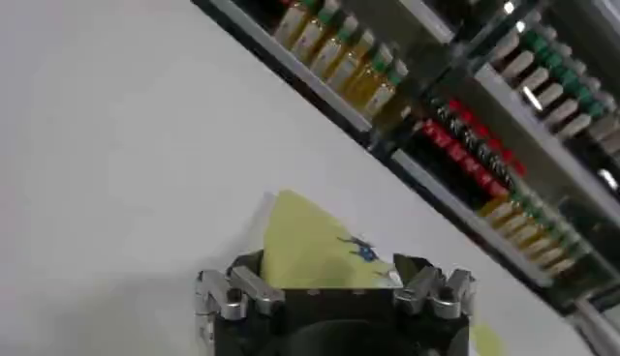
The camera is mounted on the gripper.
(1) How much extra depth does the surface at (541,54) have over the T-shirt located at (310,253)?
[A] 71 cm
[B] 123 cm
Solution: [A]
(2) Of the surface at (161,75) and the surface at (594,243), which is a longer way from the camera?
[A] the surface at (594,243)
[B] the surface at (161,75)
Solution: [A]
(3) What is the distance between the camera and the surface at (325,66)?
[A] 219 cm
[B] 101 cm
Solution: [B]
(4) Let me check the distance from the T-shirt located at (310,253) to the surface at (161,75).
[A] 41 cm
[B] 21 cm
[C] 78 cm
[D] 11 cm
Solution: [B]
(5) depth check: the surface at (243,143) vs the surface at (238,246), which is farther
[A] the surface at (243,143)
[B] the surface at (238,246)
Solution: [A]
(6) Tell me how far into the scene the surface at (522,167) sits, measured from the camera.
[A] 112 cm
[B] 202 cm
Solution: [A]
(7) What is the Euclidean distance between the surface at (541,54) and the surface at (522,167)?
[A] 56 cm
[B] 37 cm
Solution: [B]
